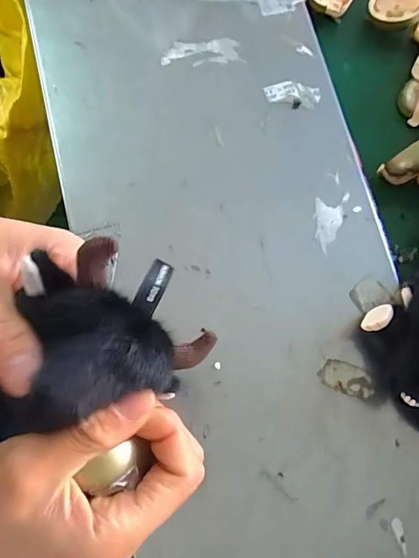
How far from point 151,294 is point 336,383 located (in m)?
0.187

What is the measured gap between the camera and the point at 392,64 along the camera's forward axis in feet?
1.463

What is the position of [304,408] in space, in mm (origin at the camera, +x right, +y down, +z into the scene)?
(69, 98, 309)

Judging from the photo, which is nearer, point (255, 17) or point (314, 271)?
point (314, 271)

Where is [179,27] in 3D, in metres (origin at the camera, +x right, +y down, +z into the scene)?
(-0.028, -0.216, 0.396)

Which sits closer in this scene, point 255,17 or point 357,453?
point 357,453

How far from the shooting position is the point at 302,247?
0.343 metres

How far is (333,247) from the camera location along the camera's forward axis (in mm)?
347

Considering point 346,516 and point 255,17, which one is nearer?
point 346,516

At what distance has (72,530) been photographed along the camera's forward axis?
16.5cm

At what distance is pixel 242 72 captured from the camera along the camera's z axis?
1.280 feet

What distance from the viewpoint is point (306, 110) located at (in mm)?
381

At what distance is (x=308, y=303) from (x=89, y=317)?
20.2cm

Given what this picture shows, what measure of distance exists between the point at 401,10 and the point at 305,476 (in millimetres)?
420

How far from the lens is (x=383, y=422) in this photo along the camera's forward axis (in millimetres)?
308

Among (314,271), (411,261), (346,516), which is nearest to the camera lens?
(346,516)

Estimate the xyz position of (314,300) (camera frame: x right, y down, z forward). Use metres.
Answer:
(0.079, 0.019, 0.330)

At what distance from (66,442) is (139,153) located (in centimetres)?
25.5

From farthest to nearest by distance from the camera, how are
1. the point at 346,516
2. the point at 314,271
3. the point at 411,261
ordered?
the point at 411,261, the point at 314,271, the point at 346,516

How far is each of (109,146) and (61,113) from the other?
52 mm

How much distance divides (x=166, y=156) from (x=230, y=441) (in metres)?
0.229

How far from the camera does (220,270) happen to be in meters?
0.333

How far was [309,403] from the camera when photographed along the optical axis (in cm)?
31.0
